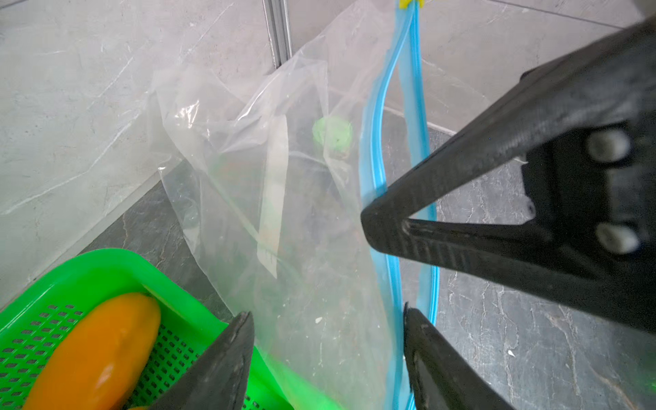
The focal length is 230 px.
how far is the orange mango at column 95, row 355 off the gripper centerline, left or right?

Left: 209 mm.

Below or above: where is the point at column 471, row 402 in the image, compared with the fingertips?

Below.

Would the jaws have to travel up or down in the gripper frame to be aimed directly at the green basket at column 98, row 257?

Down.

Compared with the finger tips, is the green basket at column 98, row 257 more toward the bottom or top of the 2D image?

Top.

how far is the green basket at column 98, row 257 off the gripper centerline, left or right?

Left: 222 mm.

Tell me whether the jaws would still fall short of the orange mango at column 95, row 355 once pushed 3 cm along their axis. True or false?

True.

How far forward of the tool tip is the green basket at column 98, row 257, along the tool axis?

Roughly 111 mm.

